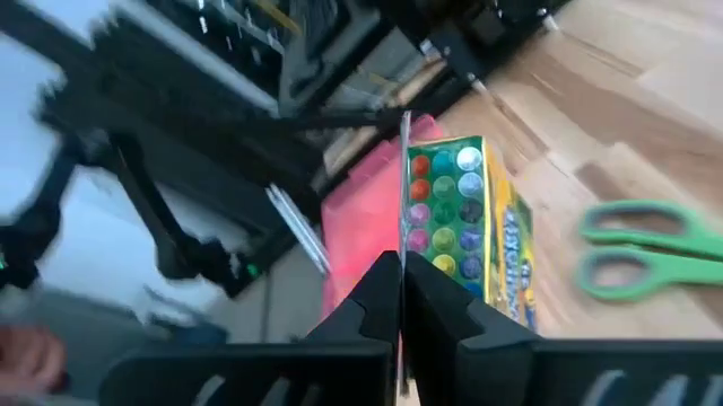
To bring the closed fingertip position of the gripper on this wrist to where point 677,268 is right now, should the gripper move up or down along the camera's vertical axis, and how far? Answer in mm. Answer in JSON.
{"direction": "down", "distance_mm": 24}

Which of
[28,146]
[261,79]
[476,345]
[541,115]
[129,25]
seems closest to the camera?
[476,345]

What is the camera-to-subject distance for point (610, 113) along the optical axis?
328 mm

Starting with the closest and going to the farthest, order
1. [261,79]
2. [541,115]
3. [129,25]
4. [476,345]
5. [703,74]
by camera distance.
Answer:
[476,345]
[703,74]
[541,115]
[129,25]
[261,79]

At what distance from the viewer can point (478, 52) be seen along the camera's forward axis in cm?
47.6

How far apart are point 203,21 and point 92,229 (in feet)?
6.608

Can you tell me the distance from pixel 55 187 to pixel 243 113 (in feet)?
1.152

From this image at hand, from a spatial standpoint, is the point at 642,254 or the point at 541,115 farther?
the point at 541,115

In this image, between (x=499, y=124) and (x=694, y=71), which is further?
(x=499, y=124)

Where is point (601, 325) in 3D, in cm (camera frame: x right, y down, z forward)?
(16.2, 8.5, 25.2)

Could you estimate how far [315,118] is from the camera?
51.0cm

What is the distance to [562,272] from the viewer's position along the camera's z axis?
0.950ft

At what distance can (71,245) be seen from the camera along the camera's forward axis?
2.156 meters

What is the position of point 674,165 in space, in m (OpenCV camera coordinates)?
(0.227, -0.028, 0.268)

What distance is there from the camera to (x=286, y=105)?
90.6cm

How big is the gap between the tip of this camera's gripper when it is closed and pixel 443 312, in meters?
0.041

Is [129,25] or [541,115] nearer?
[541,115]

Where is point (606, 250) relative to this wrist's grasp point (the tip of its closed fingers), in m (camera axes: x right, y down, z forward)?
(0.163, 0.016, 0.155)

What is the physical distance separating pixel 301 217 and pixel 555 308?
15.10 inches

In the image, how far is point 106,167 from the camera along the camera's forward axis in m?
0.669

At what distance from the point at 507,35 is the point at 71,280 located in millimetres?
2595

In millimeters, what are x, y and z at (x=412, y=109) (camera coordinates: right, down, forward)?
(65, -134, 526)

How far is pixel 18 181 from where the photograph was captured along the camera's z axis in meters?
2.210

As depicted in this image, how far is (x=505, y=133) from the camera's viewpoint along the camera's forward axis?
1.355 ft

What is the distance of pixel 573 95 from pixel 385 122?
241 millimetres

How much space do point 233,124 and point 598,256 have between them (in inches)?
17.33

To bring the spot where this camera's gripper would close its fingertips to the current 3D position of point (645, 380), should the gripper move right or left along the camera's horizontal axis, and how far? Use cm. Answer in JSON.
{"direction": "right", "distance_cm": 1.7}
